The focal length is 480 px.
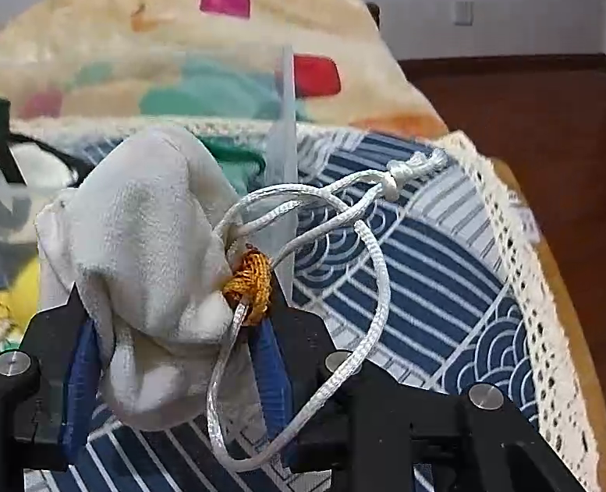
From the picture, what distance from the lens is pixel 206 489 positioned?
166 mm

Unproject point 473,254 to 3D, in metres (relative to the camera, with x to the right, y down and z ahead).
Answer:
(0.091, 0.007, 0.246)

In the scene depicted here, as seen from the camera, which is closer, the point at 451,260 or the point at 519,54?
the point at 451,260

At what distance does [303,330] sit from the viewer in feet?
0.320

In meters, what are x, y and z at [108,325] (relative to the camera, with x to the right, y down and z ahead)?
(-0.039, 0.017, 0.094)

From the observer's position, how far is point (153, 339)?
99 mm

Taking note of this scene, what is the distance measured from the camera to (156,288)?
9.3 cm

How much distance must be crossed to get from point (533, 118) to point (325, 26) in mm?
1180

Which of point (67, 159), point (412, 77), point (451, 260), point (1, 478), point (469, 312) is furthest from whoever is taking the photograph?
point (412, 77)

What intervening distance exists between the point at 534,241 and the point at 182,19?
0.608m

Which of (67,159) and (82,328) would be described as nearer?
(82,328)

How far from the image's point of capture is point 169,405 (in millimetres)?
105

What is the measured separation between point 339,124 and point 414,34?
1.368 meters

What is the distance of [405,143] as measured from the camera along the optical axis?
1.086 ft

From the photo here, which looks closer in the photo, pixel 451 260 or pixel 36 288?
pixel 36 288

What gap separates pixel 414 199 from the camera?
0.900 ft

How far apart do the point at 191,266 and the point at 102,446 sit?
0.410 feet

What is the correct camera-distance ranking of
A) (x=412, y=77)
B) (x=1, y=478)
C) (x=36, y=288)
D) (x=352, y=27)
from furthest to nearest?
1. (x=412, y=77)
2. (x=352, y=27)
3. (x=36, y=288)
4. (x=1, y=478)

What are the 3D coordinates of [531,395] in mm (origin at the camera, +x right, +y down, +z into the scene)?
(107, 71, 196)

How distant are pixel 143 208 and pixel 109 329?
0.027m

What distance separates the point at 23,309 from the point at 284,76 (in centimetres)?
18.1

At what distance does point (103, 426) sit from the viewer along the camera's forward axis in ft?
0.593

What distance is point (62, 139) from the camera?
1.119 ft
